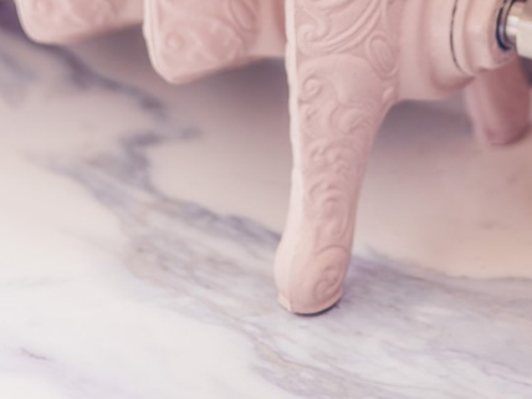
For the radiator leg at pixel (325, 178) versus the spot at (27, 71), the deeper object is the spot at (27, 71).
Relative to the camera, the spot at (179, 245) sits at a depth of 109.9 cm.
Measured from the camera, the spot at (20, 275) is 108.3 cm away.
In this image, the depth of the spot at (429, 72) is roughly 104.6 cm.
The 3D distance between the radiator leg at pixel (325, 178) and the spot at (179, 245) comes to 11.3 cm.
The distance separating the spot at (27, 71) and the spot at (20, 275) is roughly 23.9 cm.
